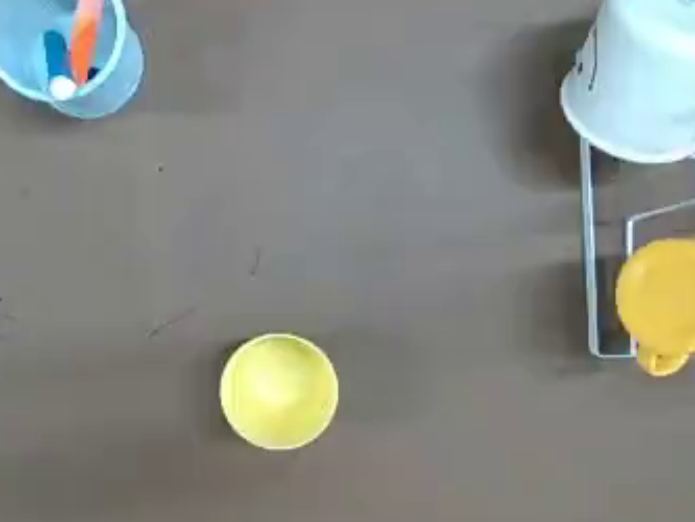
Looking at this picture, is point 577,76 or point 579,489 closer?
point 577,76

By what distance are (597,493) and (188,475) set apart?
30.8 centimetres

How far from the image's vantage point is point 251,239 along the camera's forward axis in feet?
1.952

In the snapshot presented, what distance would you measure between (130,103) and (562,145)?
0.317 metres

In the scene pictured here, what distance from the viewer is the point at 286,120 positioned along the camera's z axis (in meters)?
0.593

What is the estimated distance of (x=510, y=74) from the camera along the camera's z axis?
0.603 m

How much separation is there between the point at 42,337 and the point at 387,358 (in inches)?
10.16

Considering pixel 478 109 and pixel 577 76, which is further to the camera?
pixel 478 109

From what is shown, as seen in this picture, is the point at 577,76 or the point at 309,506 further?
the point at 309,506

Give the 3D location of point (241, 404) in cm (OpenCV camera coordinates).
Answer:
(-7.4, 9.8, 54.9)

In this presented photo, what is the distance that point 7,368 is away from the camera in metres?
0.585

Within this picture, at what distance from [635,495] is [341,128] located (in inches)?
13.86

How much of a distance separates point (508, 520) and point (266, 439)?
0.209 m

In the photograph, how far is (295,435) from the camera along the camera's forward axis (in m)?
0.534

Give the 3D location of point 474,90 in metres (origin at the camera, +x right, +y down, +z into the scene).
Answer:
(0.091, -0.123, 0.601)

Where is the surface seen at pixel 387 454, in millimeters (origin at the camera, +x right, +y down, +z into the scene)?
(29, 145, 608)

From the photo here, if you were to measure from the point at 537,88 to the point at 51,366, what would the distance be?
1.356 ft

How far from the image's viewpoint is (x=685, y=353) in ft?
1.573

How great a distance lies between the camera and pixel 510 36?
23.68 inches

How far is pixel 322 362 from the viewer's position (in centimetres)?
53.9

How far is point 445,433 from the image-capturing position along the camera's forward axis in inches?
24.02
